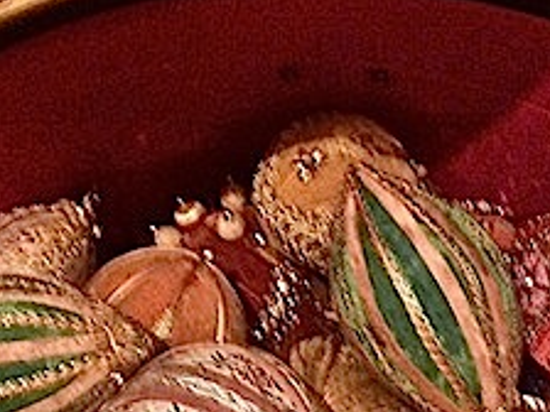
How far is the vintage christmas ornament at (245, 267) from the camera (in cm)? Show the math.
Edge pixels: (178, 201), (317, 337)
Physical size ≈ 6.9 cm
Size in the image = √((317 - 178)² + (337 - 201)²) = 194 px
Focal length ≈ 1420 px
Distance = focal length · physical size / size in the image = 1420 · 6.9 / 194 = 50.5 cm
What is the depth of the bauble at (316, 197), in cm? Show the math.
Edge pixels: (268, 239), (383, 128)
Physical size ≈ 5.8 cm
Size in the image = √((383 - 268)² + (239 - 128)²) = 160 px
Distance = focal length · physical size / size in the image = 1420 · 5.8 / 160 = 51.5 cm
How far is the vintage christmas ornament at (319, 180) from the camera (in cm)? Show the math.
Edge pixels: (268, 239), (383, 128)
Physical size ≈ 5.8 cm
Size in the image = √((383 - 268)² + (239 - 128)²) = 160 px
Distance = focal length · physical size / size in the image = 1420 · 5.8 / 160 = 51.5 cm
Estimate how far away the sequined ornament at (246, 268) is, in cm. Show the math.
Edge pixels: (183, 200), (322, 336)
Physical size ≈ 6.9 cm
Size in the image = √((322 - 183)² + (336 - 200)²) = 194 px
Distance = focal length · physical size / size in the image = 1420 · 6.9 / 194 = 50.5 cm
